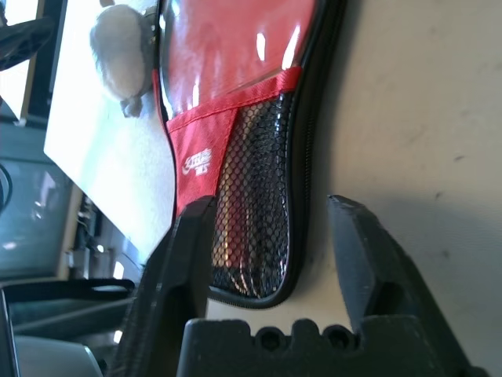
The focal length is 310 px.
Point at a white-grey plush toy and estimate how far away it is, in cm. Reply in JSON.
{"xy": [121, 37], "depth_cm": 29.1}
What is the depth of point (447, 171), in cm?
11.1
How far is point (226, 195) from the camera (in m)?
0.185
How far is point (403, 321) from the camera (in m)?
0.063
